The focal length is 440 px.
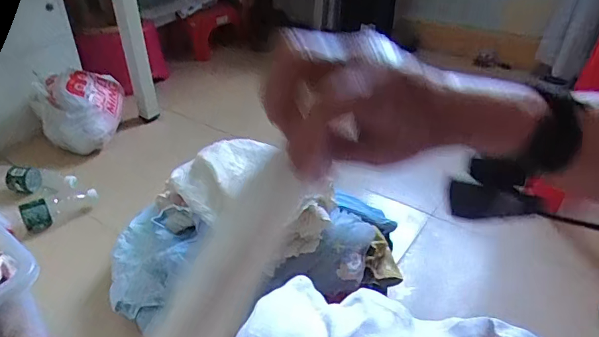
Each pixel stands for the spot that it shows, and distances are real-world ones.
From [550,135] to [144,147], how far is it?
3.707 feet

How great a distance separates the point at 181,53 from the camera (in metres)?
1.810

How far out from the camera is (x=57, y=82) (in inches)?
47.77

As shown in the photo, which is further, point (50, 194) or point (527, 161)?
point (50, 194)

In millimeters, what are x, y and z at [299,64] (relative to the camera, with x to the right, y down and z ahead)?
(0, -49, 205)

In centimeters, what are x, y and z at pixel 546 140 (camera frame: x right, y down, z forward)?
(15.6, -1.7, 27.6)

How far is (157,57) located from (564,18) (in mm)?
1498

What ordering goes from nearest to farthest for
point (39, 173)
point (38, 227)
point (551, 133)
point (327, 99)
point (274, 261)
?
point (327, 99) < point (551, 133) < point (274, 261) < point (38, 227) < point (39, 173)

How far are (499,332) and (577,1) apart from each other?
1723 millimetres

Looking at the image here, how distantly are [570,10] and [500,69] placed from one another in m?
0.342

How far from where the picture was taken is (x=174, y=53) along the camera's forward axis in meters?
1.818

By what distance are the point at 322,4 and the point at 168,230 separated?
161.2 cm

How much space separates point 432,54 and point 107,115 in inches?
56.09

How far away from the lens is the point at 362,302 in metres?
0.337

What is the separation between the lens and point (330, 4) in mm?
2048

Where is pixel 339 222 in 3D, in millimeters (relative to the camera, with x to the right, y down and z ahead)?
(68, 92, 743)

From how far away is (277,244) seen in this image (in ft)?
2.376

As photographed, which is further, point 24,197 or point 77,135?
point 77,135

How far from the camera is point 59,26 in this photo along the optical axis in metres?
1.253

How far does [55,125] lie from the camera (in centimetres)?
121.7

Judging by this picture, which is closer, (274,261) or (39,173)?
(274,261)

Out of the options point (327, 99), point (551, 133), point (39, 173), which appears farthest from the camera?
point (39, 173)

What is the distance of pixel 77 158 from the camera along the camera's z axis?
4.161ft
